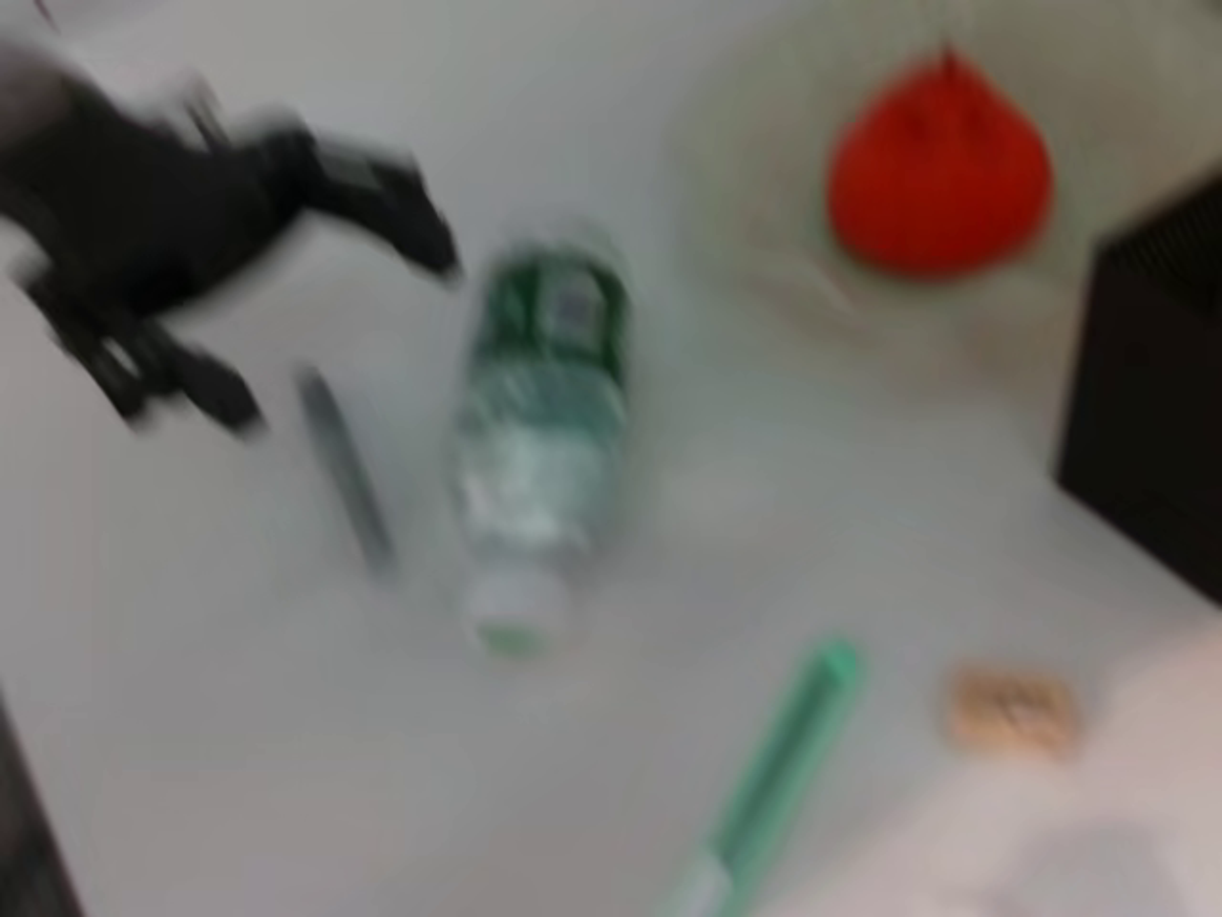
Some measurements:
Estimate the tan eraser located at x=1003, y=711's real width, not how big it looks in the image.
2.2 cm
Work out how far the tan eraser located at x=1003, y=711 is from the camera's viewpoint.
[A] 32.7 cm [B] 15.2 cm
[A]
